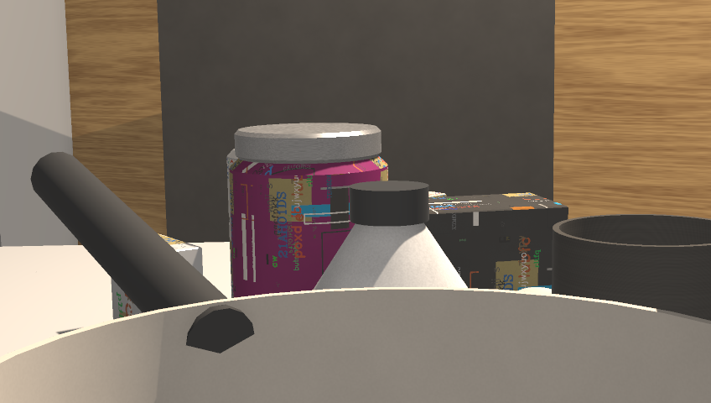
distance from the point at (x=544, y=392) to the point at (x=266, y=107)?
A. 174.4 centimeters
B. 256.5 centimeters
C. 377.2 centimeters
A. 174.4 centimeters
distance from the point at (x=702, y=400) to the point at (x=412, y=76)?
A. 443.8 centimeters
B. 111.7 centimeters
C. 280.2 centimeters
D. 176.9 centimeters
D. 176.9 centimeters
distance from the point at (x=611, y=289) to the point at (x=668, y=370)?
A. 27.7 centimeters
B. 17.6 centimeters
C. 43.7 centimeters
B. 17.6 centimeters
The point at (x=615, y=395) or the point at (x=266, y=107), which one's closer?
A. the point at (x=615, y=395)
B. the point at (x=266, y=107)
A. the point at (x=615, y=395)
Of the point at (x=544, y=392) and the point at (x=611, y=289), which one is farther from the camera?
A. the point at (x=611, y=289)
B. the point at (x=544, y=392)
A. the point at (x=611, y=289)
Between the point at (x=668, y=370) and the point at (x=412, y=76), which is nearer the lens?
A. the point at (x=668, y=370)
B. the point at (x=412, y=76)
A. the point at (x=668, y=370)
